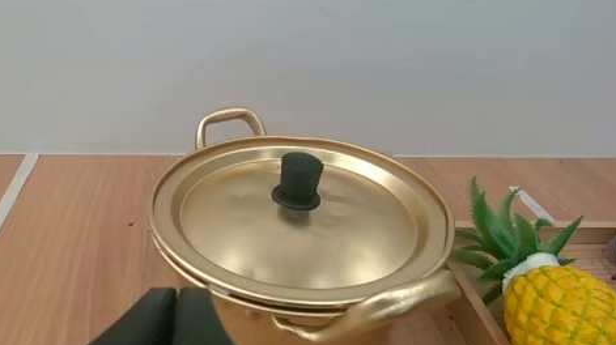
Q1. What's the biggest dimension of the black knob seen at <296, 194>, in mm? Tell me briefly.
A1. Probably 32 mm.

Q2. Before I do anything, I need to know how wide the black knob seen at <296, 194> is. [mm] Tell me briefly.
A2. Around 21 mm, I'd say.

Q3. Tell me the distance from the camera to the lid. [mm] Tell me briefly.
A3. Close to 272 mm.

